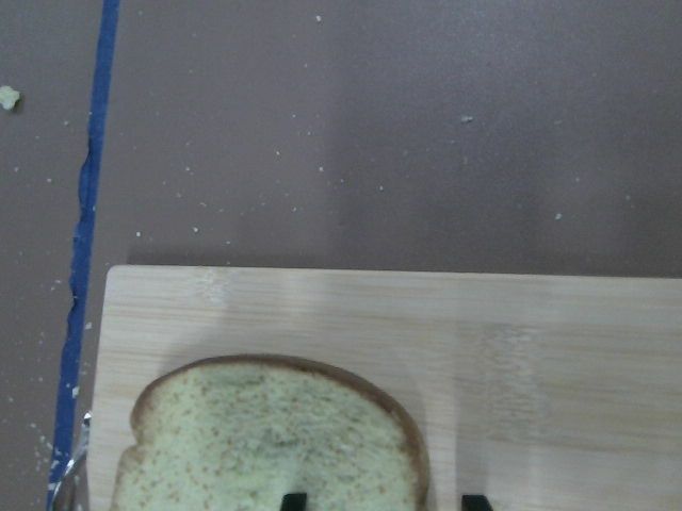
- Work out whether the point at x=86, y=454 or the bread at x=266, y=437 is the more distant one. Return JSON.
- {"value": "point at x=86, y=454"}
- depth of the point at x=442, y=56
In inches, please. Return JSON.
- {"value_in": 7.9}
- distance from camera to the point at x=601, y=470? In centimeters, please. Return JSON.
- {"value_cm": 15.4}
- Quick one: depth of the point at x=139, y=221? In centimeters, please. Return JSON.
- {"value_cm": 22.4}
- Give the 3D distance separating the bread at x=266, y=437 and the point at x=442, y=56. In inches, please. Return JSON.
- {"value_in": 6.3}
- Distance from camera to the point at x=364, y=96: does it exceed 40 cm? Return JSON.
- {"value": false}
